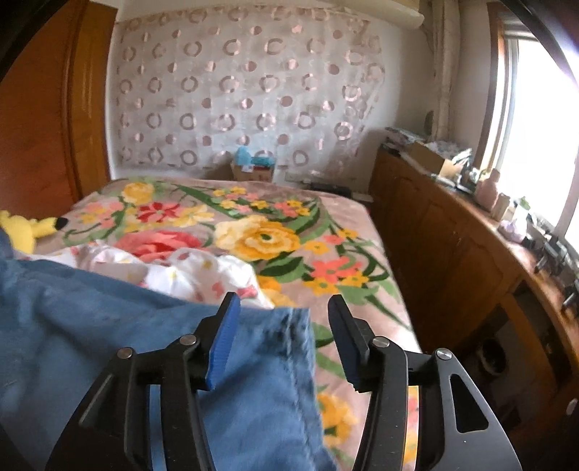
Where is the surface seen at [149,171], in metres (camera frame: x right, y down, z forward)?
(-1.220, -0.625, 1.711)

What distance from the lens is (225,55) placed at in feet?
3.944

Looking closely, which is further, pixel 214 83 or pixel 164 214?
pixel 214 83

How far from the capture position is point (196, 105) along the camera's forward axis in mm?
1427

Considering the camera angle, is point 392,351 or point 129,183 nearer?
point 392,351

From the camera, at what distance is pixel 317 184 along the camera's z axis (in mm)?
1751

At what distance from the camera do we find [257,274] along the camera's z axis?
650mm

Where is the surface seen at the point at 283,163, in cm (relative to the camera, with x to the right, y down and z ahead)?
(0.4, -62.0, 173.4)

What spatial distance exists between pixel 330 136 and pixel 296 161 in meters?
0.345

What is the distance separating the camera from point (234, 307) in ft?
0.360

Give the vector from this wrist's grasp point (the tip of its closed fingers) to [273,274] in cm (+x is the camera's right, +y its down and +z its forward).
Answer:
(-3.0, 6.7, 52.9)

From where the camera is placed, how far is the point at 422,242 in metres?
1.129

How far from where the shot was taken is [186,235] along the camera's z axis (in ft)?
2.491

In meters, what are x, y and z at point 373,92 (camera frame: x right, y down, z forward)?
(0.711, -1.163, 1.372)

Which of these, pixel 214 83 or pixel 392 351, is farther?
pixel 214 83

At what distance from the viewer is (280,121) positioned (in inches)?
61.32

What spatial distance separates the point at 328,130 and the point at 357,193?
60.6cm

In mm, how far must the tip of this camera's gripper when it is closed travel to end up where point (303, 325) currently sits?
75

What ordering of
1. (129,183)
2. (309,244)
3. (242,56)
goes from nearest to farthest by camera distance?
1. (309,244)
2. (129,183)
3. (242,56)

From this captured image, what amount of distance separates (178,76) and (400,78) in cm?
178.3

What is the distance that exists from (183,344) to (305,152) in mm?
1773

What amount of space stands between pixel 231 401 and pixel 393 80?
2071mm

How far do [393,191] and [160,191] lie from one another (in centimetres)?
151.9

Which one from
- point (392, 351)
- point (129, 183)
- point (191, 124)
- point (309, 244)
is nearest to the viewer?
point (392, 351)

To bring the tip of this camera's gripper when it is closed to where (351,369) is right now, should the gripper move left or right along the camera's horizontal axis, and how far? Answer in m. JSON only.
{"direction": "right", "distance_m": 0.024}

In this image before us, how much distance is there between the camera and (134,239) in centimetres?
68.7

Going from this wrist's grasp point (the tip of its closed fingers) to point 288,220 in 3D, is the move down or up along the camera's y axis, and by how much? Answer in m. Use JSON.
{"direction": "up", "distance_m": 0.116}
